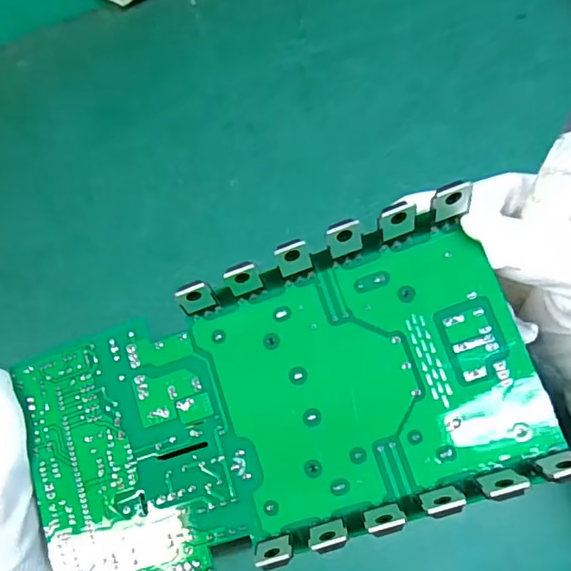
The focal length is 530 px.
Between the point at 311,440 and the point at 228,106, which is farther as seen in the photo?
the point at 228,106

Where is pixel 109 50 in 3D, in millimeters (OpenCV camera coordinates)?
(-128, -162, 407)

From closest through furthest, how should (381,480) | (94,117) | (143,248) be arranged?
(381,480)
(143,248)
(94,117)

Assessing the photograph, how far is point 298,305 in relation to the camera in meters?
0.250

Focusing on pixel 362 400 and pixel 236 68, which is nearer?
pixel 362 400

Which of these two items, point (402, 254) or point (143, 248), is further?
point (143, 248)

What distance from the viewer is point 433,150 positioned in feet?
1.275

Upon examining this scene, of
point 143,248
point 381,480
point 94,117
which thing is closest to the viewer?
point 381,480

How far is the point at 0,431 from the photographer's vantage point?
234 millimetres

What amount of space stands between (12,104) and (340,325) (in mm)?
300

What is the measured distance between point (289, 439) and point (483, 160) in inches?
9.76

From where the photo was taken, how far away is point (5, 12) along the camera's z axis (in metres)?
0.414

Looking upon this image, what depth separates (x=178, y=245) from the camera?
0.355 meters

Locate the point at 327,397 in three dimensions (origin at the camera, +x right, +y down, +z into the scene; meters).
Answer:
(0.018, 0.052, 0.235)

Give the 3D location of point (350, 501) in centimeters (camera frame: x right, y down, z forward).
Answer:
(2.8, 9.4, 21.9)

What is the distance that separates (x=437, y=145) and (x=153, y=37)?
0.213 meters

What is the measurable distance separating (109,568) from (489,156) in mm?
341

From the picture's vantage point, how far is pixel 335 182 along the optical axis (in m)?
0.376

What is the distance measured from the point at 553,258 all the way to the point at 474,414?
78mm

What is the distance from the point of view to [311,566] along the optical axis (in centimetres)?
29.3

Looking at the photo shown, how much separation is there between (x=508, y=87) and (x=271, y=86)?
0.158 metres

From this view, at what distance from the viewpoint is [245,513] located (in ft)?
0.729

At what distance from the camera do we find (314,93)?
0.397 meters
